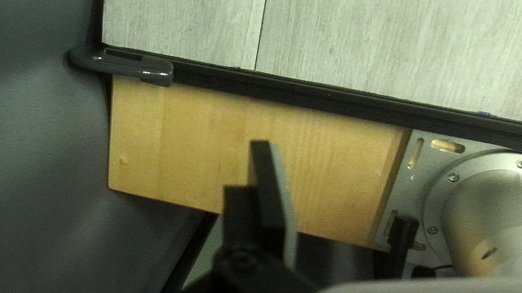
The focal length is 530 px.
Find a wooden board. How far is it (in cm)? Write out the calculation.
Position in the image: (184, 128)
Opposite edges: (111, 129), (387, 188)
Span in pixels = √((387 - 111)² + (188 - 129)²) = 282 px
Real span ≈ 28.8 cm
Distance from the camera = focal length × real span / span in pixels = 530 × 28.8 / 282 = 54.1 cm
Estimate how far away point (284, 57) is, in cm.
49.3
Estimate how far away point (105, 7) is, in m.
0.52
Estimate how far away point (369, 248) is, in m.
0.57
